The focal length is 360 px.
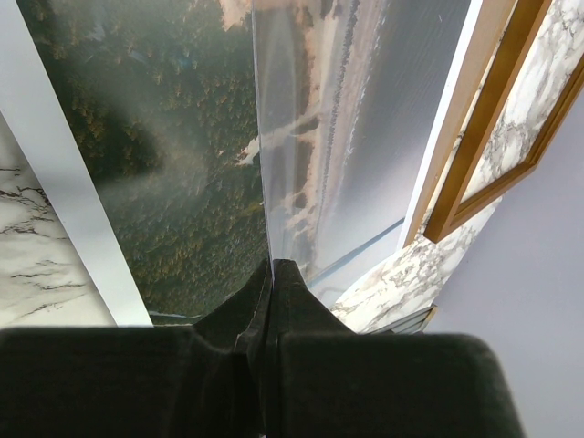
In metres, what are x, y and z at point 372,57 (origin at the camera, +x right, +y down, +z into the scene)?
(0.046, -0.098, 0.211)

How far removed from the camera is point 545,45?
40.0 cm

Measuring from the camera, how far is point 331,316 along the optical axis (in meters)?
0.087

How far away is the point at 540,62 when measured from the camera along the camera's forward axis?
1.378ft

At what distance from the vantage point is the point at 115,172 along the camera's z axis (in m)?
0.148

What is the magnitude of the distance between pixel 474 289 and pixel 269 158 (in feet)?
2.239

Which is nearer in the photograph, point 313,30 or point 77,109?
point 77,109

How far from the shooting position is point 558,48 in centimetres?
43.8

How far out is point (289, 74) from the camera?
0.579 feet

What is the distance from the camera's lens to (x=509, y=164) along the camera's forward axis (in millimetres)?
585

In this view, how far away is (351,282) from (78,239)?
0.290 metres

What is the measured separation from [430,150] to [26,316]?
1.077ft

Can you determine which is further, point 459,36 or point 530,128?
point 530,128

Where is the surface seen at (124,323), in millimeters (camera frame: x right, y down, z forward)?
(-94, 56, 197)

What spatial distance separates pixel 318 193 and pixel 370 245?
0.462 ft

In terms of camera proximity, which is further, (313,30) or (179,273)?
(179,273)

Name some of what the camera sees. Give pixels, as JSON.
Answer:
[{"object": "clear pane", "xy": [348, 137]}]

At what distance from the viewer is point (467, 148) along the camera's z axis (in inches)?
15.08
